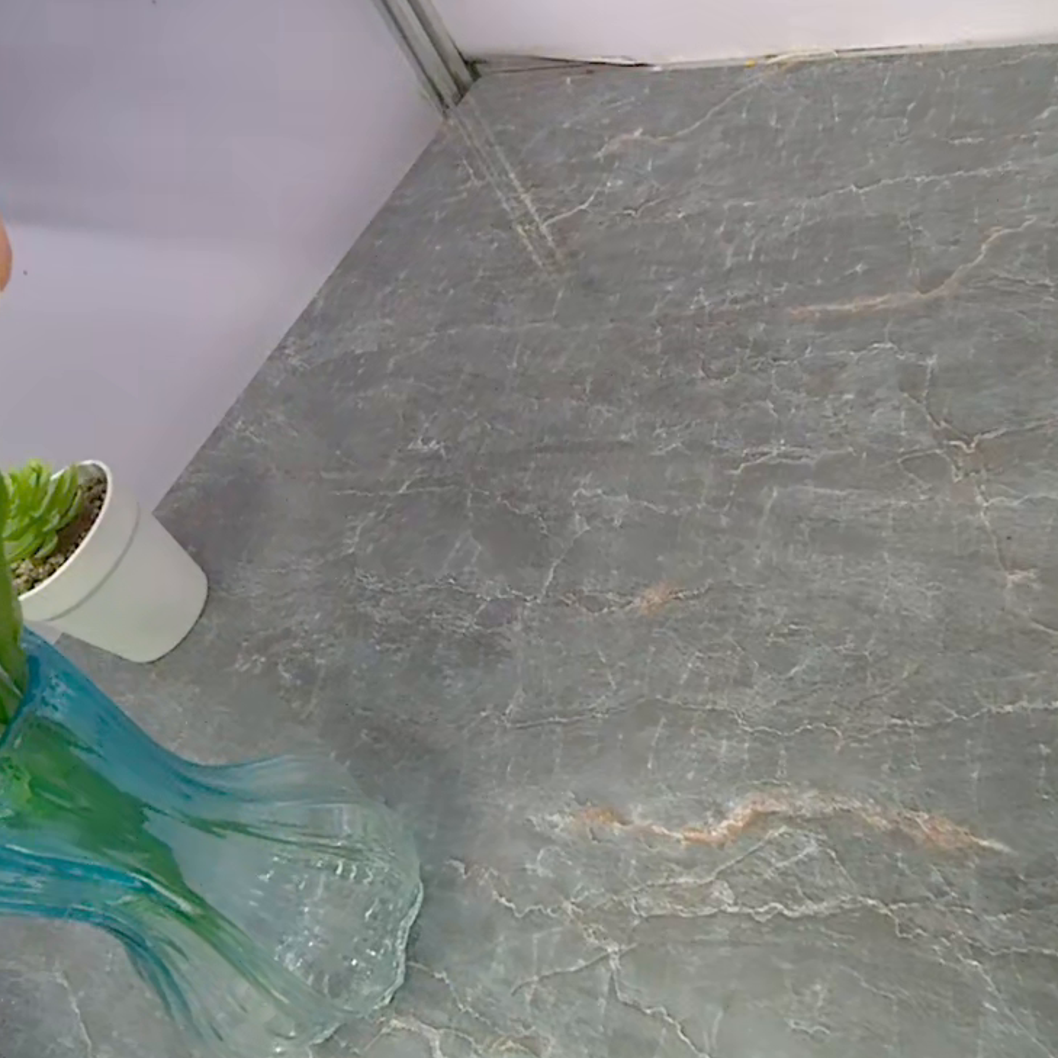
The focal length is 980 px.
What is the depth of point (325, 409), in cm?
65.0
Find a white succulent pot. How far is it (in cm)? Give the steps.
Position in the image: (113, 581)
Endpoints: (76, 551), (187, 635)
Apparent size = √((187 − 76)² + (635 − 551)²) = 139 px
Actual size ≈ 7.9 cm
Depth = focal length × actual size ÷ apparent size = 980 × 7.9 ÷ 139 = 55.7 cm
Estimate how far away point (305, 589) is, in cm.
56.6
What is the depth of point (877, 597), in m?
0.404
